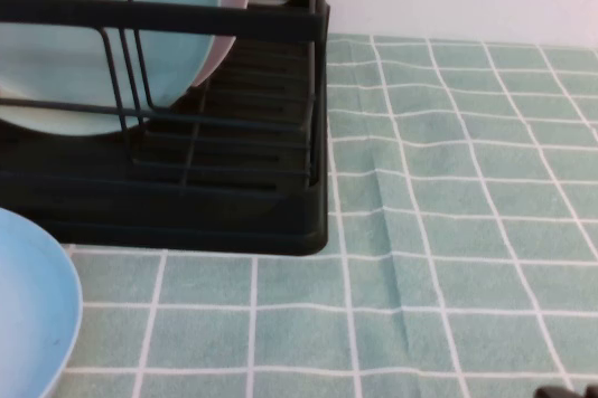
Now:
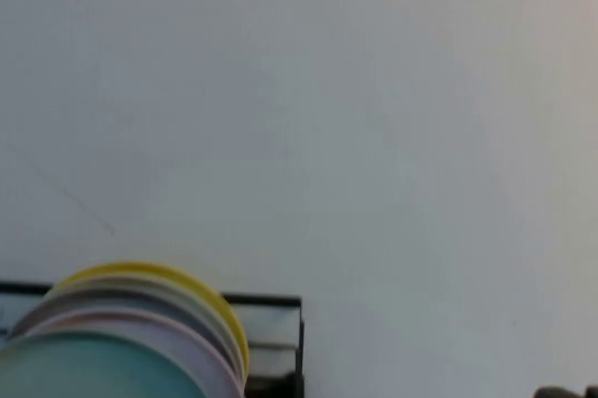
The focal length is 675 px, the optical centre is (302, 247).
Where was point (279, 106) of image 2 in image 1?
out of view
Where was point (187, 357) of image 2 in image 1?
out of view
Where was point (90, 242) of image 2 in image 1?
out of view
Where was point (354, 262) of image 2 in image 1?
out of view
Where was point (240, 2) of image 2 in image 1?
out of view
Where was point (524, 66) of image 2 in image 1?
out of view
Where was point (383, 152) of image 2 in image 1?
out of view
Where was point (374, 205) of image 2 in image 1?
out of view
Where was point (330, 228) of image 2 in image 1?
out of view
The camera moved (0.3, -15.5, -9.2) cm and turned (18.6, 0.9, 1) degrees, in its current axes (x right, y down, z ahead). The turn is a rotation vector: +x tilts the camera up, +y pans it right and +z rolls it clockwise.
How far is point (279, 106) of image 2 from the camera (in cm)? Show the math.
In image 1: out of view, so can't triangulate
Estimated depth ≈ 60.0 cm
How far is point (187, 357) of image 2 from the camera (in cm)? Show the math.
In image 1: out of view, so can't triangulate
Estimated depth ≈ 49.1 cm
